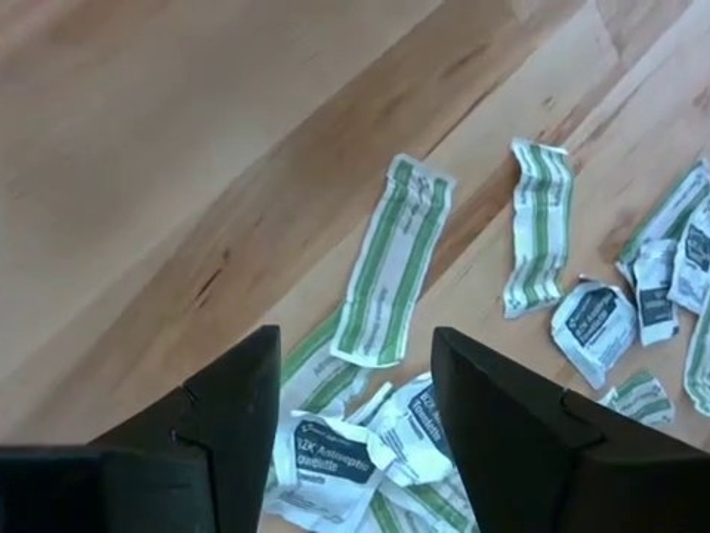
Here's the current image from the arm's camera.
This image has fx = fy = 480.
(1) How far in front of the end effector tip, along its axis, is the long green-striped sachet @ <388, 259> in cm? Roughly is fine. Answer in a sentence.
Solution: For the fingertips to be even with the long green-striped sachet @ <388, 259>, the arm must advance 9 centimetres.
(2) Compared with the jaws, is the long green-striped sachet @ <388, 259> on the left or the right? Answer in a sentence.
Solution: To bring the tool in line with the long green-striped sachet @ <388, 259>, nudge it right.
